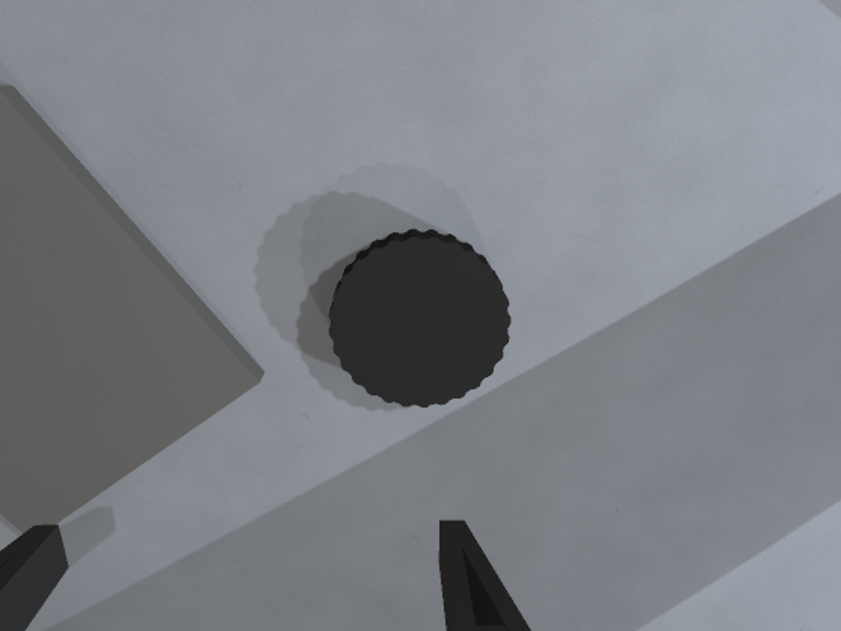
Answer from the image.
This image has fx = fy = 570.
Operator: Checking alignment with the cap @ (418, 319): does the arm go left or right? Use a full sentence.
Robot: In this image, the cap @ (418, 319) sits on the gripper's right.
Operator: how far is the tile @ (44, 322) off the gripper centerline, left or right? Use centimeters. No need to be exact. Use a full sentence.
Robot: Taken left-right from the claw, the tile @ (44, 322) is located 8 centimeters to the left.
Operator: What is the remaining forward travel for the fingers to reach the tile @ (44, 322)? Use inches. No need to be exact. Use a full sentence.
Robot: Moving straight along its axis, the tool tip reaches the level of the tile @ (44, 322) after 4 inches.
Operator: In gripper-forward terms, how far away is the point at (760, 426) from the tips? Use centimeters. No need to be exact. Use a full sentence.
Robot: Depth-wise, along the approach, the point at (760, 426) lies in front of the fingers by 10 centimeters.
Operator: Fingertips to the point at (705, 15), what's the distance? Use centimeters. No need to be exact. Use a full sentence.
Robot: The straight-line distance between the gripper tips and the point at (705, 15) is 17 centimeters.
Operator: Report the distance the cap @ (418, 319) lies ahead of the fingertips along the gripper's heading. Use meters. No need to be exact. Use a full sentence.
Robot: Counting only the direction the gripper points, the cap @ (418, 319) is ahead of the jaw tips by 0.08 meters.
